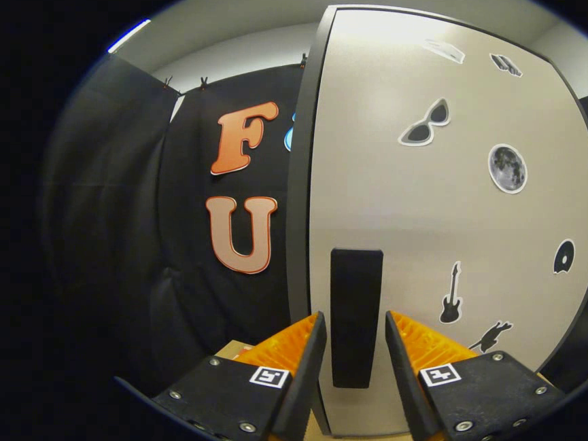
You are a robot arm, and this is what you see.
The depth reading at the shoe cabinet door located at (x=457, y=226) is 12.8 centimeters.
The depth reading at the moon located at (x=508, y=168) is 10.9 centimeters.
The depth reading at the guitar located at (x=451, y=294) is 13.6 centimeters.
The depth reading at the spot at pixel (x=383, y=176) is 14.7 centimeters.
